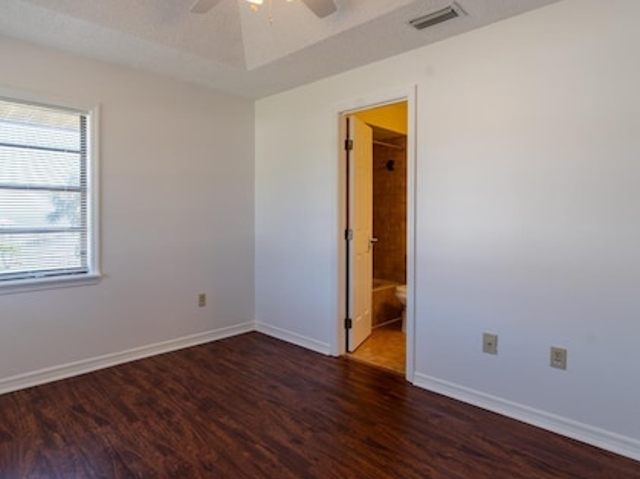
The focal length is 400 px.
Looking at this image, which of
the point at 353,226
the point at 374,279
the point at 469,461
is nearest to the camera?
the point at 469,461

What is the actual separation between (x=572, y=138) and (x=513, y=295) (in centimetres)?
96

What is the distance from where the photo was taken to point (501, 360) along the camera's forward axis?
2.79m

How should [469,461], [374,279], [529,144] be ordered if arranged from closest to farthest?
[469,461] < [529,144] < [374,279]

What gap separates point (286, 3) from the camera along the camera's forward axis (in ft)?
8.77

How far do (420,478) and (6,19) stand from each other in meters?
3.46

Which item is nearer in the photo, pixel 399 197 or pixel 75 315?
pixel 75 315

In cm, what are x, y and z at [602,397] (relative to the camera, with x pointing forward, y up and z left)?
(248, -84, -147)

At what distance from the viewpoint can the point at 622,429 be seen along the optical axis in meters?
2.43

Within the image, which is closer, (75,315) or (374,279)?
(75,315)

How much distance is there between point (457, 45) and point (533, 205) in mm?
1159

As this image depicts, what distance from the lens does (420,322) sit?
10.2 ft

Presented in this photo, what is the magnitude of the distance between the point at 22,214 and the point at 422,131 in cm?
294

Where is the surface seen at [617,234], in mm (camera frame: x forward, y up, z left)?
(2411, 36, -1521)

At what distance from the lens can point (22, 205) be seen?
8.50 ft

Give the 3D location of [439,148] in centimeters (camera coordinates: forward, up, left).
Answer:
(297, 64, -79)

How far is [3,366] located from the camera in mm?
2515

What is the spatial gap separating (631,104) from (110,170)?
331 cm

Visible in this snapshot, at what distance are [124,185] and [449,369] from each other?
281 cm

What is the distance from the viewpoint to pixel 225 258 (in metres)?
3.95

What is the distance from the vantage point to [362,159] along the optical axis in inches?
150

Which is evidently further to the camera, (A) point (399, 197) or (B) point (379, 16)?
(A) point (399, 197)

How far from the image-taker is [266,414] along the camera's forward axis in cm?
254
